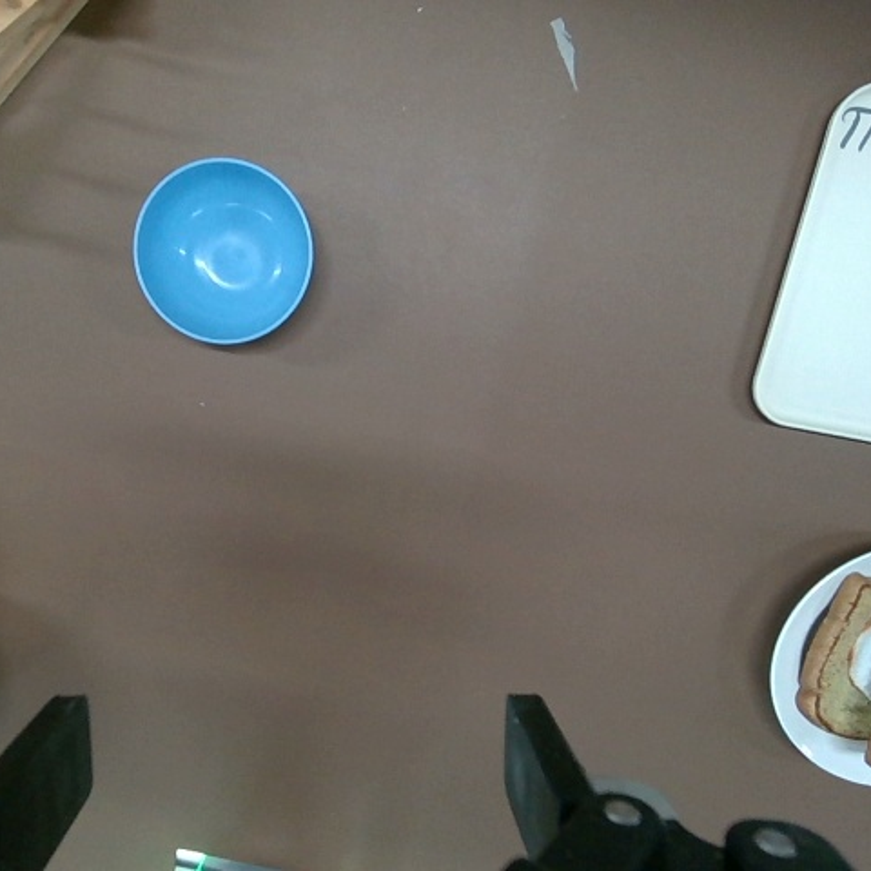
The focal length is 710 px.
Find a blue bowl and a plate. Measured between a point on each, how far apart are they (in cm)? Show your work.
Blue bowl: at (224, 253), depth ≈ 55.6 cm
Plate: at (837, 753), depth ≈ 59.9 cm
Gap across the image ≈ 66.6 cm
Depth gap = 59.9 − 55.6 = 4.3 cm
Straight-line distance = √(gap across the image² + depth gap²) = √(66.6² + 4.3²) = 66.7 cm
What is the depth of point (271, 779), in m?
0.65
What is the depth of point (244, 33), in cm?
53.7
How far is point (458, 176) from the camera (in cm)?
55.1
